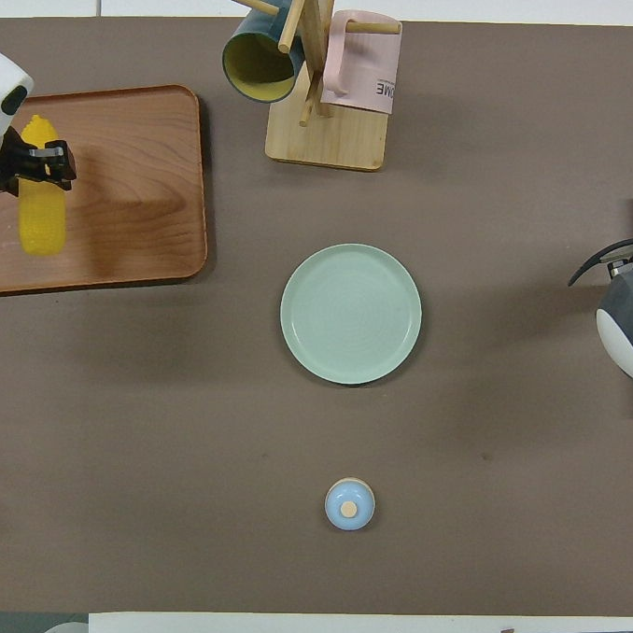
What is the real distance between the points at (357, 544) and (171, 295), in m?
0.41
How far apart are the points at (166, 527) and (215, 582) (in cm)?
9.3
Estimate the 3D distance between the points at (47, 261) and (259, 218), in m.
0.28
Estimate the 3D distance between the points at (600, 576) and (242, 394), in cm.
51.9
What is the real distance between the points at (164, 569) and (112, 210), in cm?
47.3
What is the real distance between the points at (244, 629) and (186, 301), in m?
0.43
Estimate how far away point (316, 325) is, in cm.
84.9
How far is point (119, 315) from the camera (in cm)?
84.8
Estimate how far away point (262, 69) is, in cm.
74.1
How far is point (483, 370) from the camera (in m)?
0.85
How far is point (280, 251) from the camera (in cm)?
85.8
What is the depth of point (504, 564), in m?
0.82
